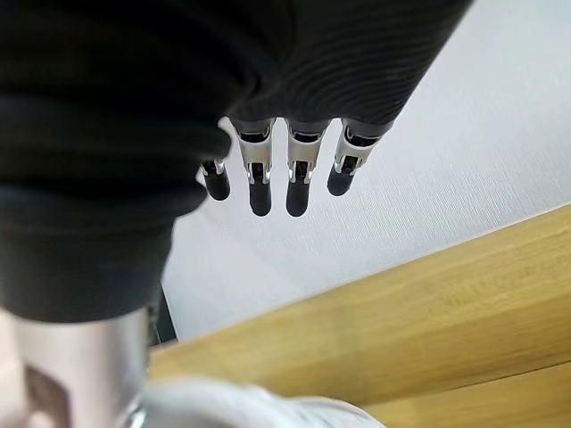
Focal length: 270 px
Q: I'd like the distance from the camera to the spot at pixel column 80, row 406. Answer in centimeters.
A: The camera is 8.8cm from the spot at pixel column 80, row 406.
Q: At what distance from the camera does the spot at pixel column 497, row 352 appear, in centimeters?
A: 13.7cm from the camera.
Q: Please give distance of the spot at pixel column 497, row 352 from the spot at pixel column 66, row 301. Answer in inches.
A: Around 7.3in.
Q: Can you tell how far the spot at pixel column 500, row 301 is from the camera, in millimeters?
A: It's about 142mm away.
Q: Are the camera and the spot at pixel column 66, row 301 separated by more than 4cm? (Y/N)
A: Y
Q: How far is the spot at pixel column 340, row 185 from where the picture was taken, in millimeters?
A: Looks like 157mm.
